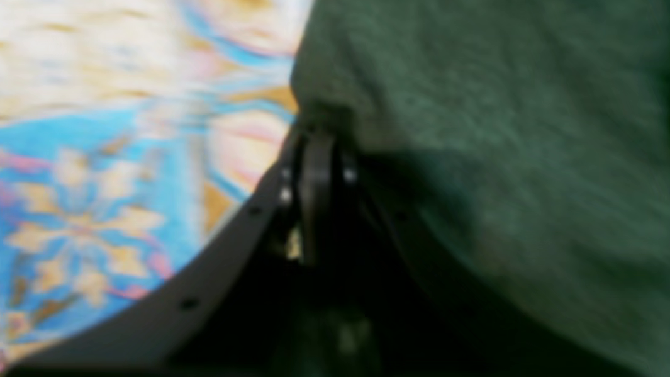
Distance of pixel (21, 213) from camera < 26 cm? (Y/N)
Y
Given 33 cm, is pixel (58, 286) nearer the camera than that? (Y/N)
Y
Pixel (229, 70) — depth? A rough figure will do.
12 cm
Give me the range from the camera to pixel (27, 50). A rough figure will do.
12 cm
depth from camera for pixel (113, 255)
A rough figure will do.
14 cm
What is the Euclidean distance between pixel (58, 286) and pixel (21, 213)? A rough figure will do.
3 cm
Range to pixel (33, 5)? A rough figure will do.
12 cm
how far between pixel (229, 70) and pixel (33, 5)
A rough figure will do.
8 cm
